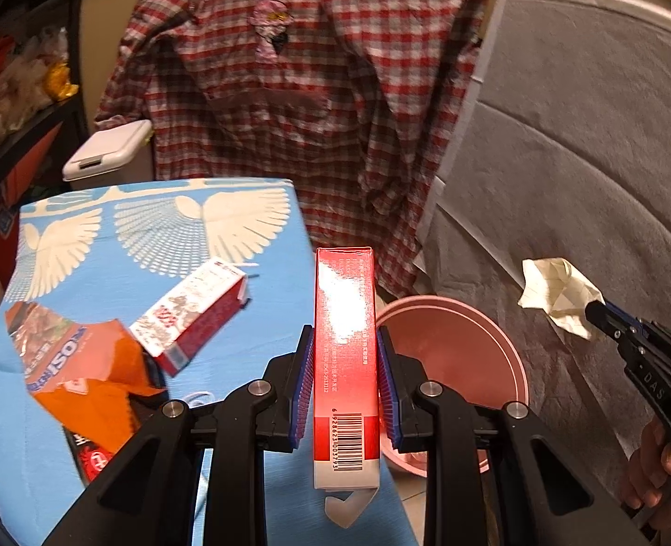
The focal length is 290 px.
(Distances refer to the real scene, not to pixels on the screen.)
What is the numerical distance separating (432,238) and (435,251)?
0.92 inches

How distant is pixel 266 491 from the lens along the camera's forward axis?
169 mm

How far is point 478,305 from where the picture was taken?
410mm

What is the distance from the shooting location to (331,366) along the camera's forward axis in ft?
0.35

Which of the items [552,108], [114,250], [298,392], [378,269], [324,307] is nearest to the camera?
[298,392]

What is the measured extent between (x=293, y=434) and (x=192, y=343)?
0.21 m

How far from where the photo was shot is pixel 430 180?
0.49 meters

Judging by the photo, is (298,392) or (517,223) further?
(517,223)

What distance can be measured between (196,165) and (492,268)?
75.3 centimetres

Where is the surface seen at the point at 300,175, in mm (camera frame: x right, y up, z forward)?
(-88, 237, 675)

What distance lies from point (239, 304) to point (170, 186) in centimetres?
24.5

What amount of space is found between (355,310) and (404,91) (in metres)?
0.41

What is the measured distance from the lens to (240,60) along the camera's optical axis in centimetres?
48.8

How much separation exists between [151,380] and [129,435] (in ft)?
0.21

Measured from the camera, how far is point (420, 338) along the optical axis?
17.20 inches

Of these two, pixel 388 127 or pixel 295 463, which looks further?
pixel 388 127

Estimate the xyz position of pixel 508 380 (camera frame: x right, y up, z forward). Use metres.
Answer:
(0.246, -0.157, 0.338)

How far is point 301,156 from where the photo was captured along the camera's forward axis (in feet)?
2.01

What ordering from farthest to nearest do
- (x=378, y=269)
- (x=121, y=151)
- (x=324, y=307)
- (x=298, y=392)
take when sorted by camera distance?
(x=378, y=269)
(x=121, y=151)
(x=324, y=307)
(x=298, y=392)

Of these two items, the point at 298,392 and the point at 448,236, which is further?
the point at 448,236

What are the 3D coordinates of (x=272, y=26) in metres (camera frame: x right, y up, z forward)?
(-0.136, 0.500, 0.417)

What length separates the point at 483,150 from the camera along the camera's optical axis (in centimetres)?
35.3

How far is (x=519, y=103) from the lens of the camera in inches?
10.69
